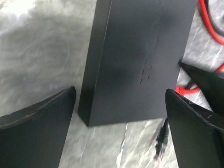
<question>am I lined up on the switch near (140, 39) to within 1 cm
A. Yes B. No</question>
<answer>B</answer>
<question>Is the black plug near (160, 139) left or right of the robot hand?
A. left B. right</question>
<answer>B</answer>
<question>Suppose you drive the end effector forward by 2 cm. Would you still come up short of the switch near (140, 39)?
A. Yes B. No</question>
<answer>A</answer>
